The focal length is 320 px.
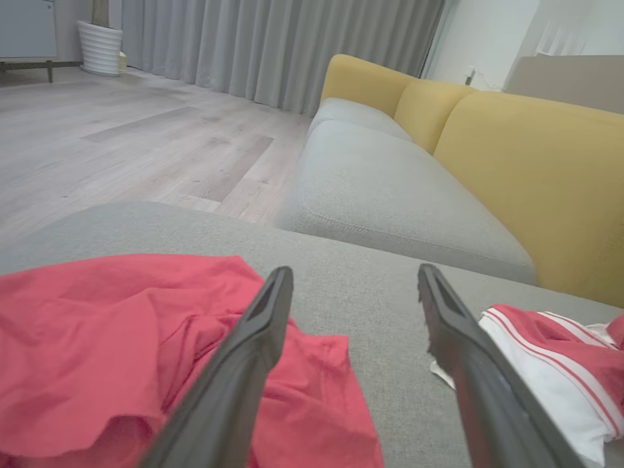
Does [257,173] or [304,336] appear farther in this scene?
[257,173]

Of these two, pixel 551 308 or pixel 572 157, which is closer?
pixel 551 308

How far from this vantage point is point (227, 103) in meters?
3.112

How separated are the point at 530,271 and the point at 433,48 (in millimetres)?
3168

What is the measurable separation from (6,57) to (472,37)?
2844 millimetres

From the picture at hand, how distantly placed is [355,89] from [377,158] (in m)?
1.973

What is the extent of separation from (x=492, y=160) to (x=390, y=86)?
1855 millimetres

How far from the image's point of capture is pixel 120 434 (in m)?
0.137

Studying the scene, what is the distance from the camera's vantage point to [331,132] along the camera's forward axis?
119.5 cm

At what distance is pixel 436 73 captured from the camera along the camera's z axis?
2.773 m

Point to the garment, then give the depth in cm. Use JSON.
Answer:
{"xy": [561, 383], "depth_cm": 23.2}

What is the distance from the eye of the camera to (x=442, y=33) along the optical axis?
2.860 meters

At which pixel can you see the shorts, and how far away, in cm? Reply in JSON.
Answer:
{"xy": [67, 337], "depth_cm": 20.5}

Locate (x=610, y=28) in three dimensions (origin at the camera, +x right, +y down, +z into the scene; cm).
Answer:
(134.5, -94.8, 125.9)

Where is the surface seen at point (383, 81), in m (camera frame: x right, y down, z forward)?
(0.586, -1.244, 2.578)

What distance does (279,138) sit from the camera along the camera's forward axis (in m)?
2.407

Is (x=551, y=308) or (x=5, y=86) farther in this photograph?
(x=5, y=86)

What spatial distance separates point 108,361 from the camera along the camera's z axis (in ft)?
0.540

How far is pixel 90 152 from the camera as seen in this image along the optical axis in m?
1.431
